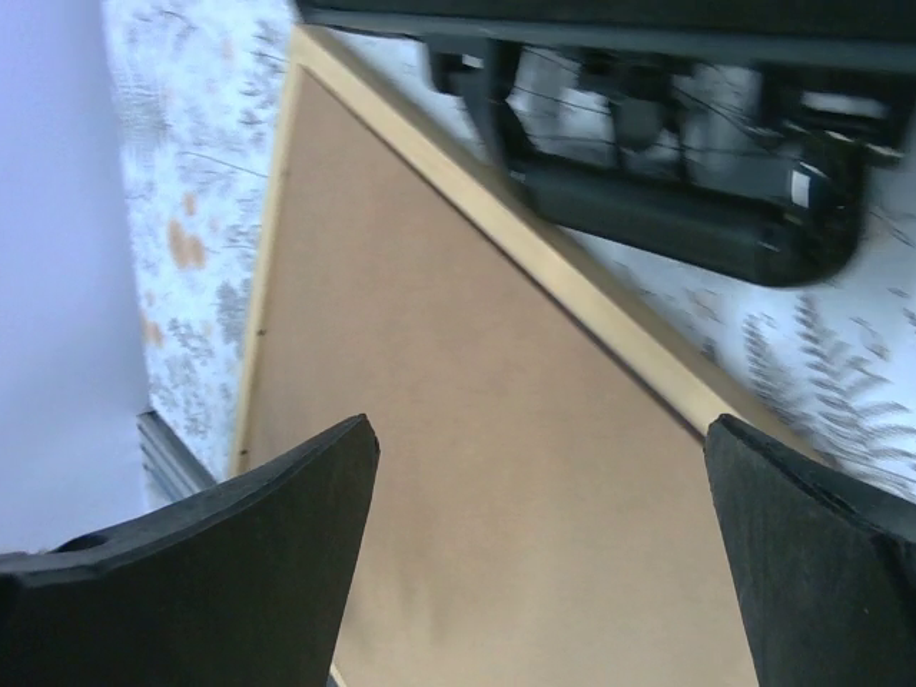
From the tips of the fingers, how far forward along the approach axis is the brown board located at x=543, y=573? 2.0 centimetres
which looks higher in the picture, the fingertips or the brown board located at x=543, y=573 the fingertips
